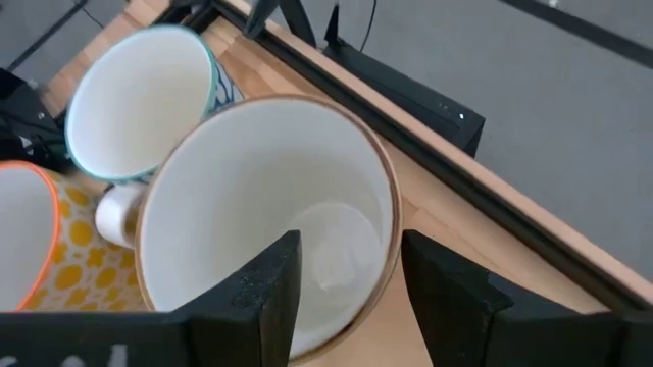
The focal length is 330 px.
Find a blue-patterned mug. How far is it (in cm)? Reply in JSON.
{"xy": [157, 83], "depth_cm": 17.8}
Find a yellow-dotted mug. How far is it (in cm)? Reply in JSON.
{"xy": [66, 270], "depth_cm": 15.2}
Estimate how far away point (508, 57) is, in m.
1.236
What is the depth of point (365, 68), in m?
0.861
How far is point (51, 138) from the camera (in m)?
0.481
